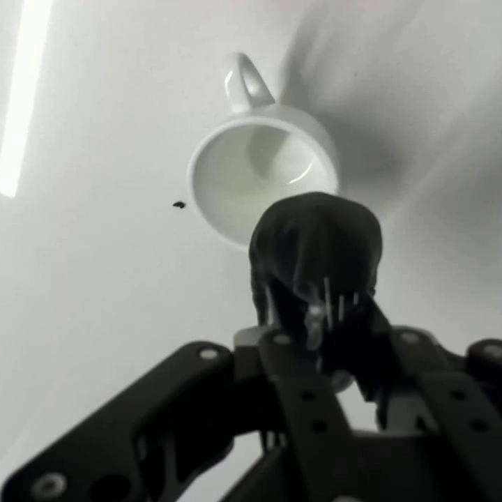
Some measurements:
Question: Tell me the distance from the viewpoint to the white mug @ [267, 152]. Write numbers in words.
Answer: Twenty-four centimetres

